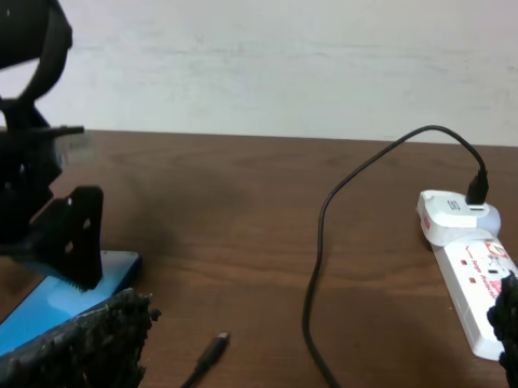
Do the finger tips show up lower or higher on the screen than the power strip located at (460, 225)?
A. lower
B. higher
A
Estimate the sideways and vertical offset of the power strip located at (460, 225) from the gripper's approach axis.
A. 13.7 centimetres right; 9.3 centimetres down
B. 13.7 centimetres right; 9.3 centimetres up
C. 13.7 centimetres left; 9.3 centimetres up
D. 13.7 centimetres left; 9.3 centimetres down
A
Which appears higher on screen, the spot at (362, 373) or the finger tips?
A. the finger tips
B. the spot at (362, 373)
A
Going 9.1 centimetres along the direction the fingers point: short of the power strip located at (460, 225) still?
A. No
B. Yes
B
